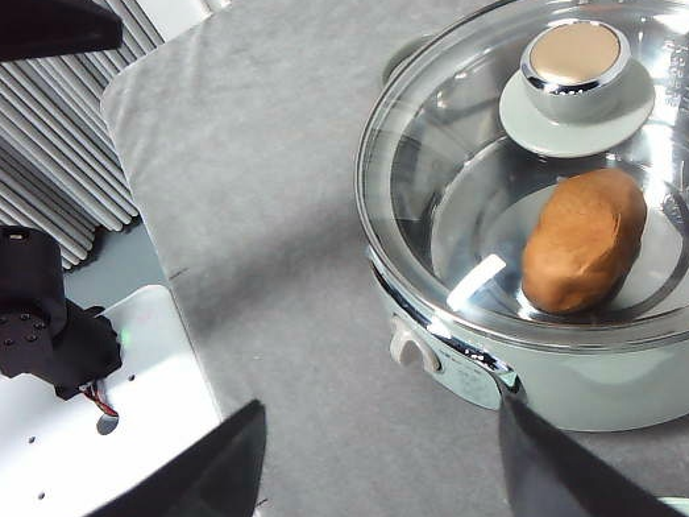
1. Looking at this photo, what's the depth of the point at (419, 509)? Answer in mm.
Depth: 366 millimetres.
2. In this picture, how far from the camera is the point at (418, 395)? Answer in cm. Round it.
Somewhere near 40 centimetres.
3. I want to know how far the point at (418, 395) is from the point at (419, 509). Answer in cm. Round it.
Best guess: 7 centimetres.
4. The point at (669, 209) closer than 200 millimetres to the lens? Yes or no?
No.
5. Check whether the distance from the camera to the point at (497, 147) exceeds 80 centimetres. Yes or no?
No.
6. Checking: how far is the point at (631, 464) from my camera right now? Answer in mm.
Maybe 339 millimetres.
